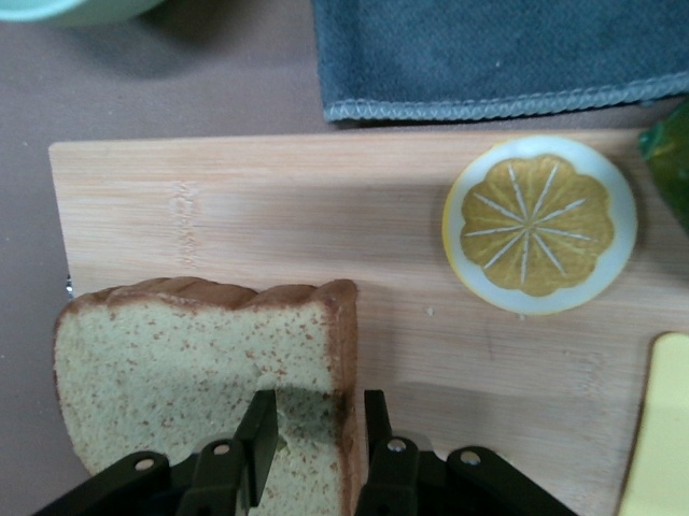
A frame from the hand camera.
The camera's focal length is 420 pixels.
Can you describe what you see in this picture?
Your black gripper fingers are over a slice of bread at the edge of a wooden board that also holds a lemon slice, with a blue cloth above the board and parts of green and yellow objects at the right.
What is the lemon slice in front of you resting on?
A light wooden board
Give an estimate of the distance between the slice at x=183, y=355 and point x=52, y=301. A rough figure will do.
approximately 11 cm
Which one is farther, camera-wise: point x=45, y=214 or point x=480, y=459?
point x=45, y=214
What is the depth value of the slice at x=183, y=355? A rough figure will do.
approximately 17 cm
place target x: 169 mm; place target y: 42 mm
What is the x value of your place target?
169 mm
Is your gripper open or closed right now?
Open
